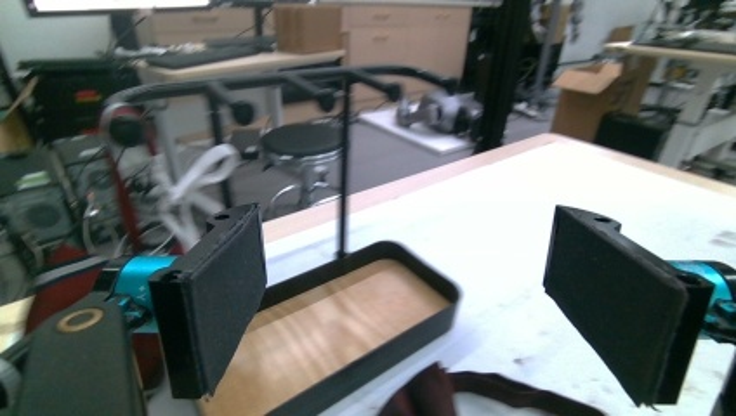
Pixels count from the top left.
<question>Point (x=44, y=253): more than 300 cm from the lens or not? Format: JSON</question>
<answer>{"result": false}</answer>
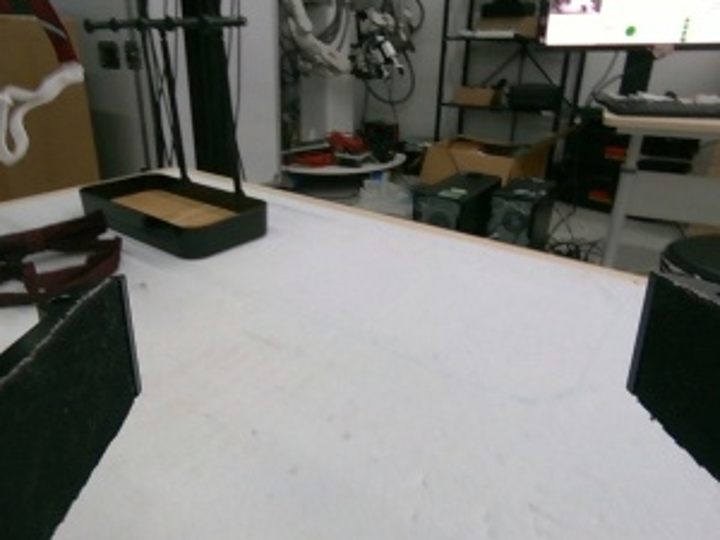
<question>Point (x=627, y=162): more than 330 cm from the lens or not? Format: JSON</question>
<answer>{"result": false}</answer>
